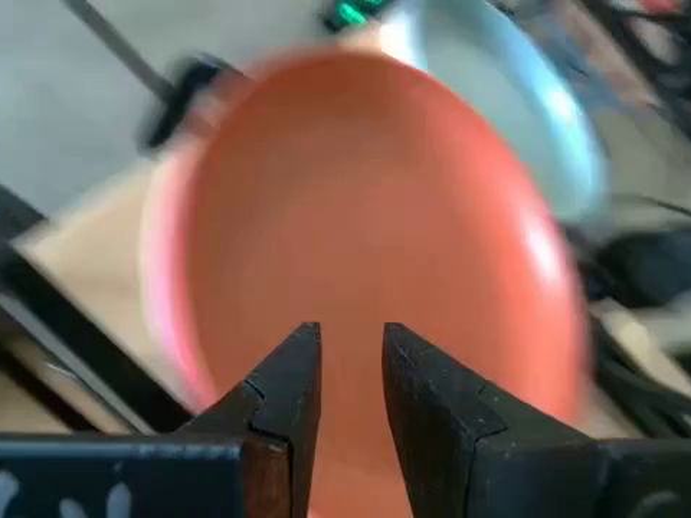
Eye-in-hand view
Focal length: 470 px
Q1. How far back from the lens is the point at (642, 317)?
1. 31.7 centimeters
2. 52.6 centimeters
A1. 2.

Q2. Which one is closer to the lens, the point at (657, 294) or the point at (396, 220), in this image?
1. the point at (396, 220)
2. the point at (657, 294)
A2. 1.

Q3. Which one is farther, camera-wise: the point at (271, 325) or the point at (448, 65)?
1. the point at (448, 65)
2. the point at (271, 325)
A3. 1.

Q4. Tell me the distance from the camera to the point at (409, 222).
1. 16.0 centimeters
2. 11.2 centimeters
3. 7.8 centimeters
4. 22.8 centimeters
A4. 4.

Q5. So how far away from us is the point at (487, 226) in this picture?
1. 14.6 centimeters
2. 24.6 centimeters
3. 8.7 centimeters
A5. 2.

